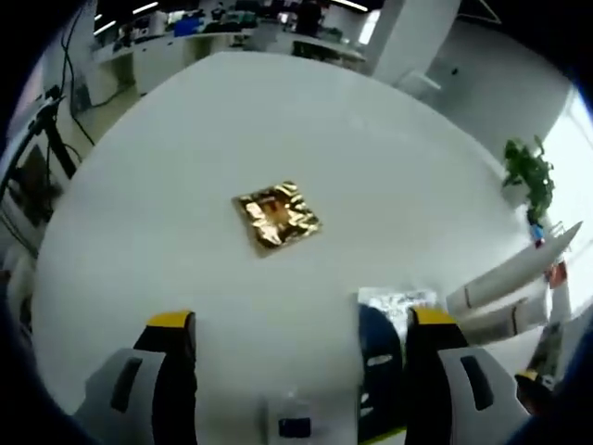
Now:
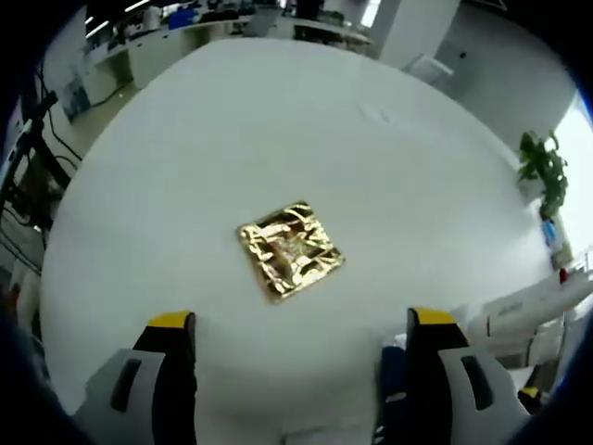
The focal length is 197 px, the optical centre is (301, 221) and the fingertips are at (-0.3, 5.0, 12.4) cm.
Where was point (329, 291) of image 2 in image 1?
[309, 249]
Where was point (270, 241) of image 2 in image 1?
[261, 208]
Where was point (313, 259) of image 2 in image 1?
[296, 223]
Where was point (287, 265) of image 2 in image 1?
[275, 226]
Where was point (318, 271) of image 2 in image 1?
[300, 232]
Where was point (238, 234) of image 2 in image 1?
[234, 202]
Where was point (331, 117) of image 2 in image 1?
[319, 122]
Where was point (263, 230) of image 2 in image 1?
[256, 199]
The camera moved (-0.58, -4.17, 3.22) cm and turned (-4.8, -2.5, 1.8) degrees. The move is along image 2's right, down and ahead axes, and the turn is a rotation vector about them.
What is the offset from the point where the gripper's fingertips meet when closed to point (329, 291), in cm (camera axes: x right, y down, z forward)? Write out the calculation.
In image 1: (309, 249)
Lens distortion: small
With the camera's turn undone = (309, 249) rotated by (4.8, 2.5, -1.8) degrees = (318, 232)
Disparity in y = 232 - 291 = -59 px
Pixels from centre = 232 - 221 = 11 px
Depth = (focal length * move down - pixels from centre * move ahead) / disparity = (197 * (-4.17) - 11 * 3.22) / (-59) = (-821.49 - 35.42) / (-59) = -856.91 / (-59) = 14.5 cm
Right of the camera ~ 2.2 cm
Down from the camera ~ 5.4 cm
From the fingertips = (right, down, depth) - fingertips = (2.2, 5.4, 14.5) - (-0.3, 5.0, 12.4) = (2.5, 0.4, 2.1) cm
Between the fingers? no
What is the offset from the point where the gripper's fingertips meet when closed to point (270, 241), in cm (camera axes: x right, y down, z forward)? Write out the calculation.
In image 1: (261, 208)
Lens distortion: small
With the camera's turn undone = (261, 208) rotated by (4.8, 2.5, -1.8) degrees = (269, 193)
Disparity in y = 193 - 241 = -48 px
Pixels from centre = 193 - 221 = -28 px
Depth = (focal length * move down - pixels from centre * move ahead) / disparity = (197 * (-4.17) - (-28) * 3.22) / (-48) = (-821.49 - (-90.16)) / (-48) = -731.33 / (-48) = 15.2 cm
Right of the camera = (x - centre x) * depth / focal length = (270 - 301) * 15.2 / 197 = -2.4 cm
Down from the camera = (y - centre y) * depth / focal length = (241 - 221) * 15.2 / 197 = 1.5 cm
From the fingertips = (right, down, depth) - fingertips = (-2.4, 1.5, 15.2) - (-0.3, 5.0, 12.4) = (-2.1, -3.5, 2.8) cm
Between the fingers? no
